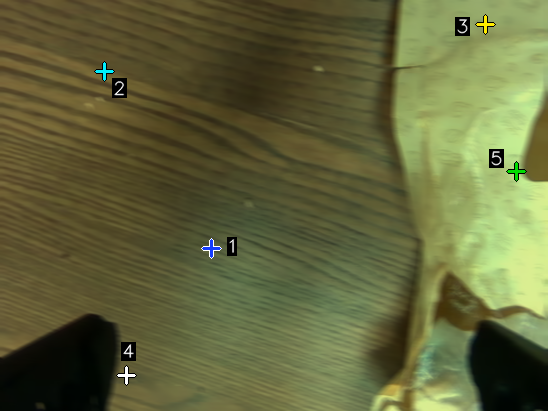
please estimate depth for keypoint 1 About 17.8 cm
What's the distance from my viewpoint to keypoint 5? About 11.5 cm
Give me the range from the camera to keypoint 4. About 22.2 cm
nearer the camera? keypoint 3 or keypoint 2 Keypoint 3
